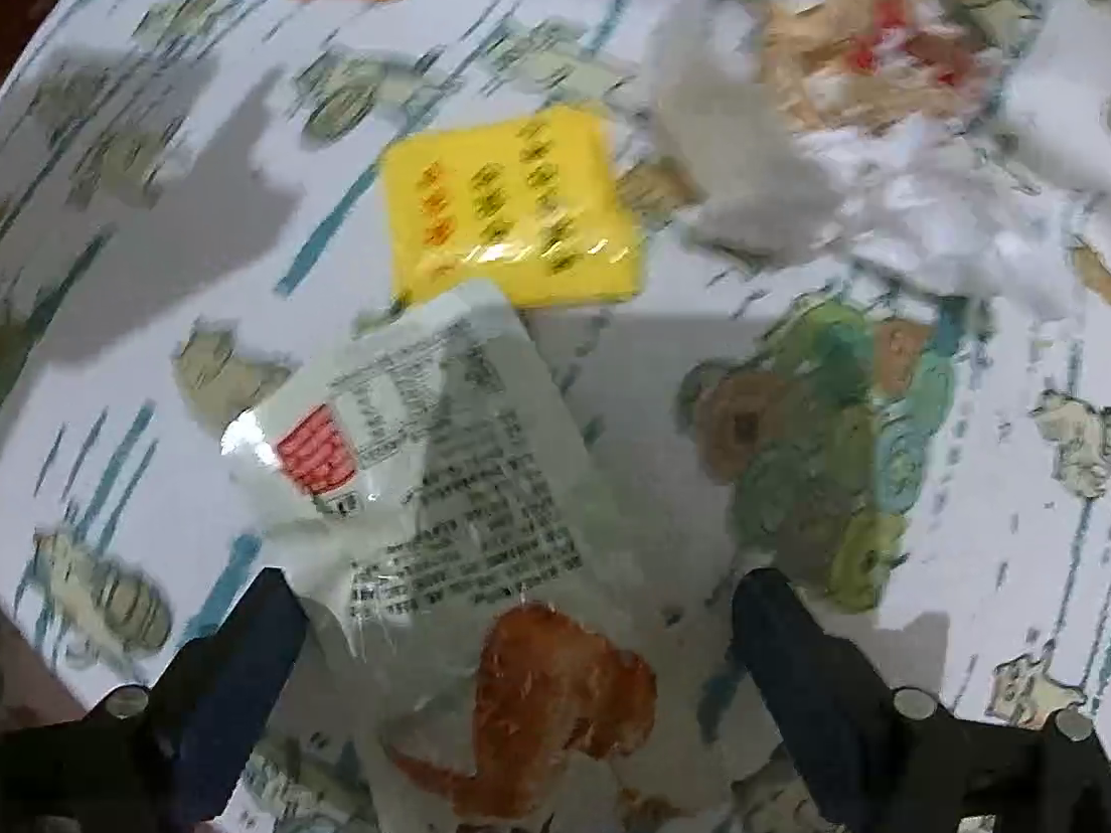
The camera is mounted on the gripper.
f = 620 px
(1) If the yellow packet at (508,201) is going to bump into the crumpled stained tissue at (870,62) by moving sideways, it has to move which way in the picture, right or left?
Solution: Right
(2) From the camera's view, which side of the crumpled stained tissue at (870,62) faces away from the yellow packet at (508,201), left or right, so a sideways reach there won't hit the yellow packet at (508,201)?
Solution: Right
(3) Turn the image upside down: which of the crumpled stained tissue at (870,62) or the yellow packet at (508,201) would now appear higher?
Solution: The yellow packet
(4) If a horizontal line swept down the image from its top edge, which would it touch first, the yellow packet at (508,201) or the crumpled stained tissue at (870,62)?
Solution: The crumpled stained tissue
